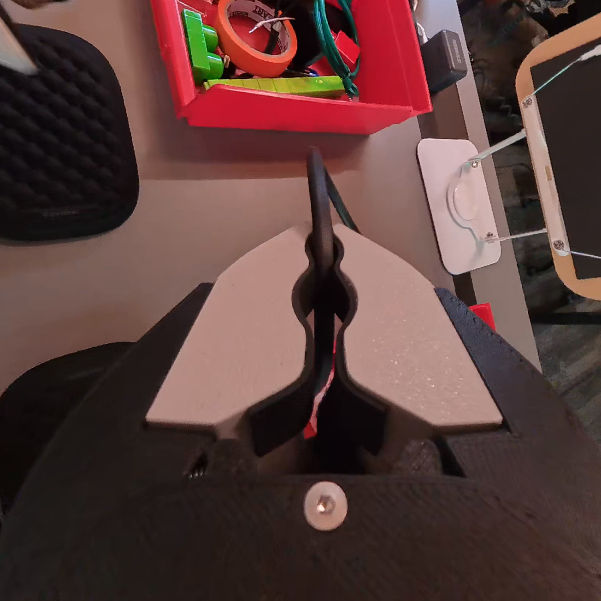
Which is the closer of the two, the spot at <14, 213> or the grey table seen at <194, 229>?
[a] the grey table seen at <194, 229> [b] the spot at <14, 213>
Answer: b
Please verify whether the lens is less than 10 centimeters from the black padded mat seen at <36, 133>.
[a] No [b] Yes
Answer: a
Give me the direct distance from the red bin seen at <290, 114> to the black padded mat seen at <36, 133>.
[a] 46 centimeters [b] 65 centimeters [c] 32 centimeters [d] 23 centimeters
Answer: d
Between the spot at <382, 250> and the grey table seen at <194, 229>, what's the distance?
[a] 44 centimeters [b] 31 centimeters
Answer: b
